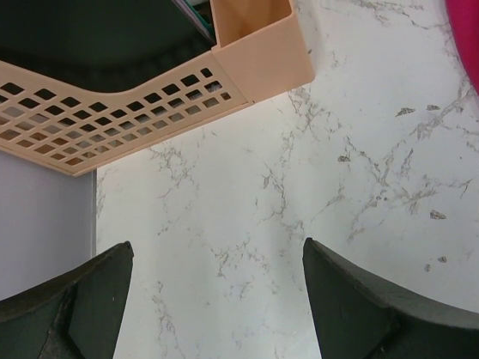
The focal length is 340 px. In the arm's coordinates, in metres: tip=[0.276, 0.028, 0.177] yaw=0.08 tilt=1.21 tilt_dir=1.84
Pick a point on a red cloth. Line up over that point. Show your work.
Red cloth: pixel (469, 15)
Spot straight below the gripper: (303, 277)
Offset right in the picture: about 0.152 m
Offset up in the picture: about 0.199 m
Picture right, in the arm's axes = (cos(yaw), sin(yaw)) = (cos(0.08), sin(0.08)) = (0.997, 0.080)
Picture up, in the arm's axes = (-sin(yaw), cos(yaw)) = (-0.080, 0.997)
Move = offset right * picture right + offset up * picture up = 0.152 * (0.997, 0.080) + 0.199 * (-0.080, 0.997) = (0.136, 0.211) m
New position = tip + move = (0.276, 0.028) + (0.136, 0.211) = (0.412, 0.239) m
Distance to move = sqrt(0.136^2 + 0.211^2) = 0.251 m
Already lined up (within 0.02 m)? 0.251 >= 0.02, so no
